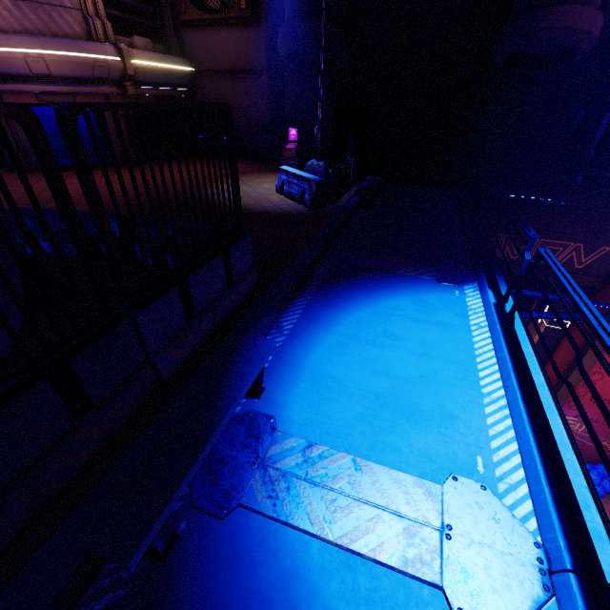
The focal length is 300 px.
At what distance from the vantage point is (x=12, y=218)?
632 cm

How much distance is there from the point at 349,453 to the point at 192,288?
270 cm

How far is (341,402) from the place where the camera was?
363cm

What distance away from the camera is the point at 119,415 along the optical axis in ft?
10.2

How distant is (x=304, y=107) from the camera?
1381 centimetres

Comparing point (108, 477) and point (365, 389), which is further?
point (365, 389)

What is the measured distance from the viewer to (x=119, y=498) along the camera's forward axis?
2119 millimetres

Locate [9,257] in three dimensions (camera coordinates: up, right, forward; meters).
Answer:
(0.60, -3.78, 3.89)

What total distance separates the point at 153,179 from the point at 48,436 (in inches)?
99.6

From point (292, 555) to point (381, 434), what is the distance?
1.41 meters

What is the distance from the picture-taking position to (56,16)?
11.6 m

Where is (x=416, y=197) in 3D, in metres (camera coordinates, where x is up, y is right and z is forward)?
(4.04, 4.22, 11.49)

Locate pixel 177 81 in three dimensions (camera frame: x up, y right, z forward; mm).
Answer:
(11840, -6740, 16156)

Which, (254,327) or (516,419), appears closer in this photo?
(516,419)

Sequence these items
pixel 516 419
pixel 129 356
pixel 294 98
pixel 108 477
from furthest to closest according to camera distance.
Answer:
pixel 294 98 > pixel 516 419 > pixel 129 356 > pixel 108 477

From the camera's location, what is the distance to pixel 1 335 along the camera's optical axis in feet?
12.1

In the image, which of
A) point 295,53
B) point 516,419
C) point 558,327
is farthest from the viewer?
point 558,327

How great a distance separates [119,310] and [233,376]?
1.42 m

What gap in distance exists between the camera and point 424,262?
22.3 ft

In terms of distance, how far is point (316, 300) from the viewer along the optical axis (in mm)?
5469

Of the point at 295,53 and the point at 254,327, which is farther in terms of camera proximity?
the point at 295,53

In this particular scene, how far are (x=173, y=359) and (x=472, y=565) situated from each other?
349 centimetres

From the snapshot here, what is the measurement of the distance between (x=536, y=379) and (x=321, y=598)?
3.39 m
